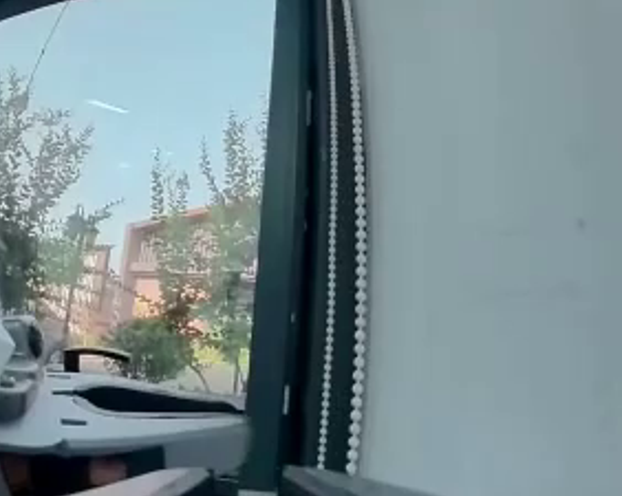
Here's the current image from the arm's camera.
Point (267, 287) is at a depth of 0.27 m.
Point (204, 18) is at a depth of 0.52 m.
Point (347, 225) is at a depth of 0.26 m.
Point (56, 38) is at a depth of 0.49 m.
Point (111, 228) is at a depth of 0.47 m.
